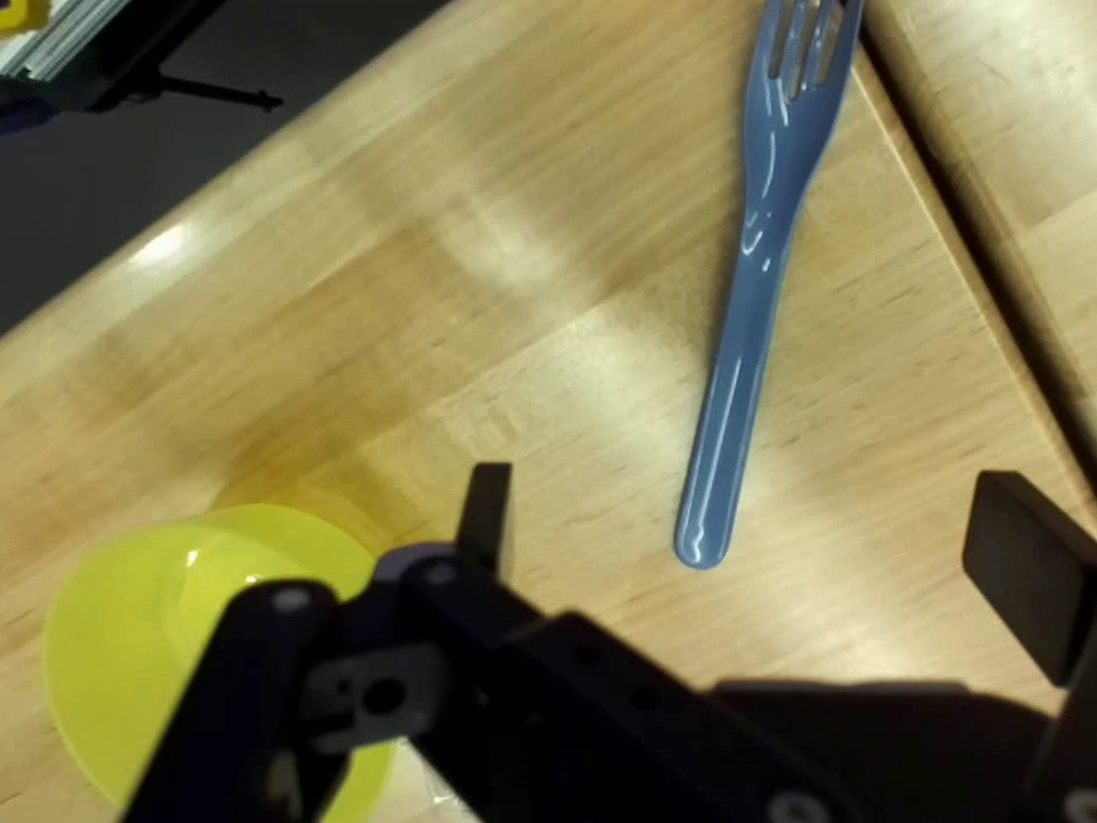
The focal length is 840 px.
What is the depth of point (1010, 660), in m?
0.264
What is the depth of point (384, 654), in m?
0.111
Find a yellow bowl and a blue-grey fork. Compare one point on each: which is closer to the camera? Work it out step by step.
Yellow bowl: at (123, 652), depth ≈ 29.3 cm
Blue-grey fork: at (757, 298), depth ≈ 24.3 cm
Comparison: 24.3 < 29.3
Closer: blue-grey fork
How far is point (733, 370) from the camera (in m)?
0.249
